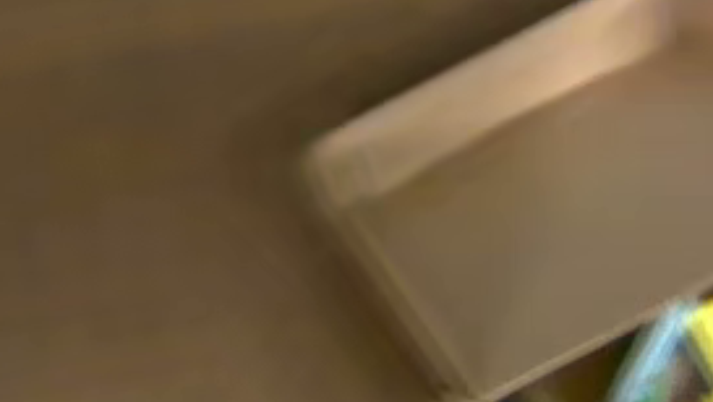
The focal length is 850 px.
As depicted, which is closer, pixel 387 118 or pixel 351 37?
pixel 387 118

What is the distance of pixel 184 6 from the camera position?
0.441m

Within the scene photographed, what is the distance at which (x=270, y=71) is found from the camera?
0.438m

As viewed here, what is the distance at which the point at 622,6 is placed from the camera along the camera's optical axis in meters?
0.423

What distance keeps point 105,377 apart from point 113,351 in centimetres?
1.4

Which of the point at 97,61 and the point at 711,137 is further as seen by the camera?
the point at 97,61

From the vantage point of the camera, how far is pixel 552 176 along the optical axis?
1.302ft

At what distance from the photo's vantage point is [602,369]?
40.1cm

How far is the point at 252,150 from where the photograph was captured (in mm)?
430

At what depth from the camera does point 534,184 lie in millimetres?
398

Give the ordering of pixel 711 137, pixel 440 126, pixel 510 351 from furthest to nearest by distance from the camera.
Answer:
pixel 440 126
pixel 711 137
pixel 510 351

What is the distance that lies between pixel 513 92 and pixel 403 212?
0.079 m

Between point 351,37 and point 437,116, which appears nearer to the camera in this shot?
point 437,116

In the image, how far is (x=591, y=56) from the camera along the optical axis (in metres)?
0.432

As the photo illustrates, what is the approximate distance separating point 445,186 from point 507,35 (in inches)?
3.48

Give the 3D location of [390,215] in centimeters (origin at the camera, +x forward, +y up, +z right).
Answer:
(40.6, -0.7, 1.4)

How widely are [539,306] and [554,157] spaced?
0.281 feet

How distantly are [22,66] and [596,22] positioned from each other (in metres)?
0.284

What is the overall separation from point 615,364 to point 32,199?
0.290 metres

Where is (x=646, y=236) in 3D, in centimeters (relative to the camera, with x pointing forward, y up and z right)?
(35.5, -1.5, 11.2)

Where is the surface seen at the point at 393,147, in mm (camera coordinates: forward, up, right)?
(409, 25, 15)

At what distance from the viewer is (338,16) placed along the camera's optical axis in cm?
44.5

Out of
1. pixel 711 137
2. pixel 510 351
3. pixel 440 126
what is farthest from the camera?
pixel 440 126
